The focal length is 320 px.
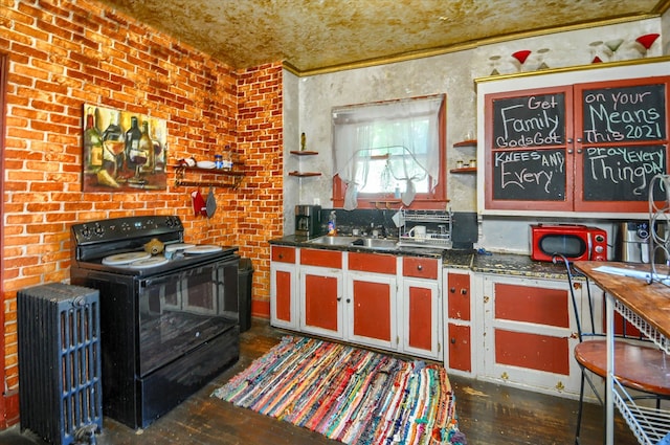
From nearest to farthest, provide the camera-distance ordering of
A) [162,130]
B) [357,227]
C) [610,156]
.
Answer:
1. [610,156]
2. [162,130]
3. [357,227]

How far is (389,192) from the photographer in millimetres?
3402

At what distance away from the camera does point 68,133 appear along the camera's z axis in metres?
2.20

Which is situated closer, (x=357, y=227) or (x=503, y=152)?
(x=503, y=152)

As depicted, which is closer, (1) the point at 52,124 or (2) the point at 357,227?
(1) the point at 52,124

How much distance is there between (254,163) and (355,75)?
4.82 ft

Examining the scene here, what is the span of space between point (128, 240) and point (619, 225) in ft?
11.9

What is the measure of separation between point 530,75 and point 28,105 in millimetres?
3402

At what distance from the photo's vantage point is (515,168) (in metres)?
2.52

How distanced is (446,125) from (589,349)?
2.19 metres

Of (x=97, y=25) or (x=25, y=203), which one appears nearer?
(x=25, y=203)

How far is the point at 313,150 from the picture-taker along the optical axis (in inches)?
149

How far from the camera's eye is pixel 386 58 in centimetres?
333

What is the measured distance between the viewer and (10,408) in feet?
6.29

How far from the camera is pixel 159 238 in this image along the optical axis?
8.68 feet

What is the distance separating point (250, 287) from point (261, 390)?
1291mm

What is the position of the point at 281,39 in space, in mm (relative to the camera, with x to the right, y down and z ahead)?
(-497, -1689, 2994)

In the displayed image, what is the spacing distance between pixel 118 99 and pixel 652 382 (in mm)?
3563

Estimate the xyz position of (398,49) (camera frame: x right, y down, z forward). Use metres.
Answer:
(0.62, -1.70, 3.20)

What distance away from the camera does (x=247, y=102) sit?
3.68m

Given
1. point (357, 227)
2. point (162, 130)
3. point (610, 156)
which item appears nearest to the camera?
point (610, 156)

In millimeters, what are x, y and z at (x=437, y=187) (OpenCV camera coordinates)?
(1013, -343, 3225)

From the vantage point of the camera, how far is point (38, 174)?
2041 millimetres
